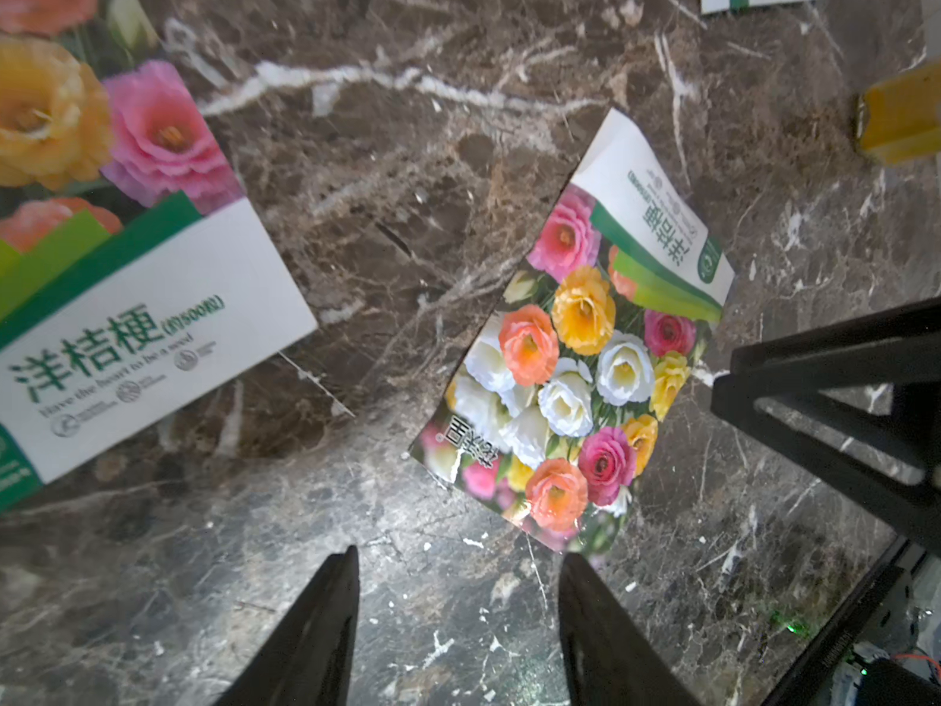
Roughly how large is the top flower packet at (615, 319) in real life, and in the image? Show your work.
True size ≈ 17.0 cm
Endpoints: (501, 513), (684, 204)
Size in the image = sqrt((684 - 501)^2 + (513 - 204)^2) = 359 px
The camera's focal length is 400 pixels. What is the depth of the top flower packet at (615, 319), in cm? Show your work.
Depth = focal length * true size / size in the image = 400 * 17.0 / 359 = 18.9 cm
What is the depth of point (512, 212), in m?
0.17
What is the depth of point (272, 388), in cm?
13.4
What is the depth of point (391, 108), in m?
0.14
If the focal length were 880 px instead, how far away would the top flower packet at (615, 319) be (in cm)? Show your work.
Depth = focal length * true size / size in the image = 880 * 17.0 / 359 = 41.7 cm
